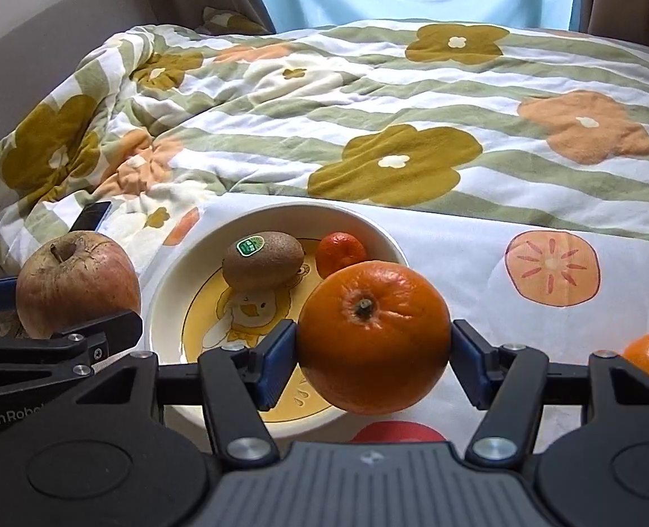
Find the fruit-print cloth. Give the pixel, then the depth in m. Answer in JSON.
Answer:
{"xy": [616, 332], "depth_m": 0.243}

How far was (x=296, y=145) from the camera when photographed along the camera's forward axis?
795mm

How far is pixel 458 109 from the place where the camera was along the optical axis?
2.474ft

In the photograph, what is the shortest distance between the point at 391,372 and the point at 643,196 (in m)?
0.657

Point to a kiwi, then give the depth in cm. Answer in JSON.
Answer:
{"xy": [264, 259], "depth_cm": 30.2}

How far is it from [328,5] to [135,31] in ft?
2.402

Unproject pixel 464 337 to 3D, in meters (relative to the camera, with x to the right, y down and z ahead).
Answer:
(0.040, 0.022, 0.115)

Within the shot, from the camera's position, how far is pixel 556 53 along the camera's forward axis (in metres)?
0.836

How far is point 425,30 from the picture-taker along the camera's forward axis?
101.3cm

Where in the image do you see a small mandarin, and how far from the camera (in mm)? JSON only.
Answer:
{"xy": [341, 251], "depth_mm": 295}

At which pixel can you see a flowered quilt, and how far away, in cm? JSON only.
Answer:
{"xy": [420, 107], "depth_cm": 78.7}

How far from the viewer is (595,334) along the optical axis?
0.811 ft

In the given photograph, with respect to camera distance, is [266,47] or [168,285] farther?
[266,47]

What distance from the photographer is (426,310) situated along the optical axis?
12.3 centimetres

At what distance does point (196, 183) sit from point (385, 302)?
727mm

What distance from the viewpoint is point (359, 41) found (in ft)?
3.461

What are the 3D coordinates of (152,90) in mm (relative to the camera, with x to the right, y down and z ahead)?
(-472, -451, 990)

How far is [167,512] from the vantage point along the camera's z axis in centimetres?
4.5

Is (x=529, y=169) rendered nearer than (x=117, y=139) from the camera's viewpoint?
Yes

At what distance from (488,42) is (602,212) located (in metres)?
0.623

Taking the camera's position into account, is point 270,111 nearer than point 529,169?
No
